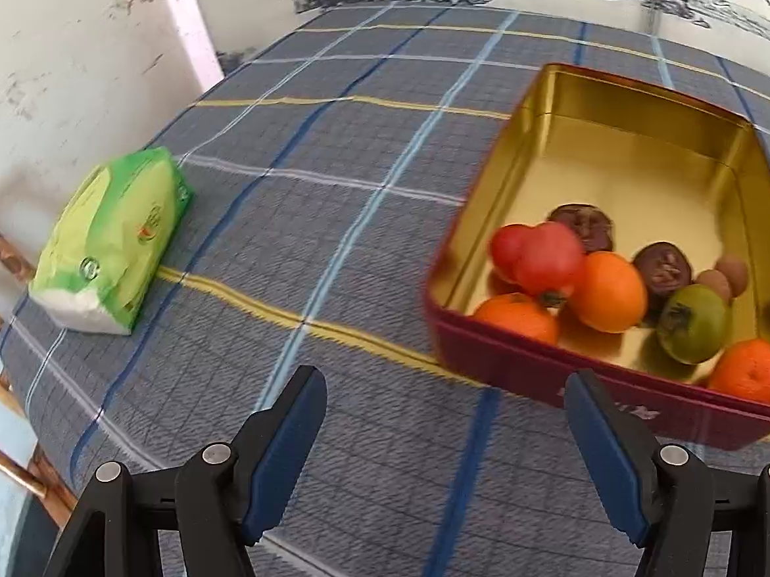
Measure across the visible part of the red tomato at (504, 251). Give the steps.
Real size ≈ 2.7 cm
Opposite edges: (497, 274), (515, 223)
Size in the image = √((515 - 497)² + (274 - 223)²) = 54 px
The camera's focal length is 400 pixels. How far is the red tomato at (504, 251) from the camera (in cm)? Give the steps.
Depth = focal length × real size / size in the image = 400 × 2.7 / 54 = 20.0 cm
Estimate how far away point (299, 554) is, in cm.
13.1
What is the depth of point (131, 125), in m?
0.710
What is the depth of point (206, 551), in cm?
4.4
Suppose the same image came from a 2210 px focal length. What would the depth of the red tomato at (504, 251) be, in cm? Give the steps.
Depth = focal length × real size / size in the image = 2210 × 2.7 / 54 = 110.5 cm
